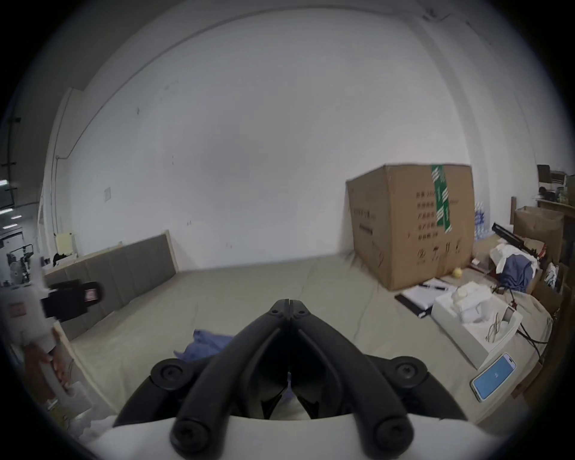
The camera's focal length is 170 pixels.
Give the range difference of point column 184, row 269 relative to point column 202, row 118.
That's about 24.6 cm.
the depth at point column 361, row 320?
About 47.6 cm from the camera.
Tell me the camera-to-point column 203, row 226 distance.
126.4 cm from the camera.
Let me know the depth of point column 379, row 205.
Around 63.5 cm.
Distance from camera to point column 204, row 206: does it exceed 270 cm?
No.
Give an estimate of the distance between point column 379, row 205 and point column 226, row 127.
Just about 119.2 cm.
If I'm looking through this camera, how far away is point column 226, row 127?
Depth: 110.7 cm.
